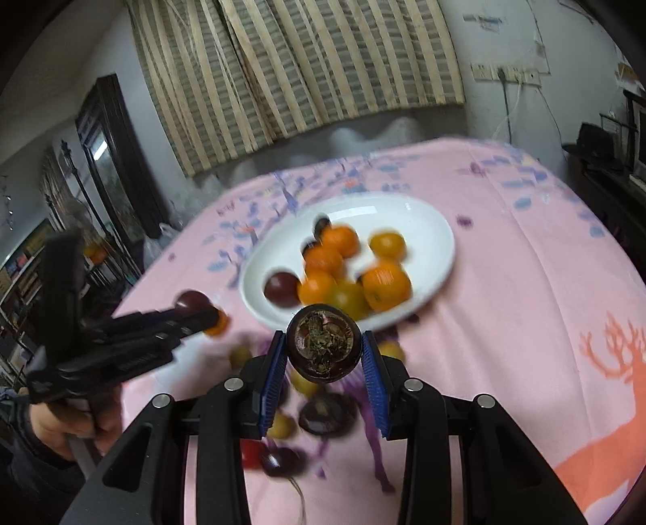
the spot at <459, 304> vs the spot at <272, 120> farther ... spot at <272, 120>
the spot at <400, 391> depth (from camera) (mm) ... 72
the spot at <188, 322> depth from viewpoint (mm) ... 166
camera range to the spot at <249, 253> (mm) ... 419
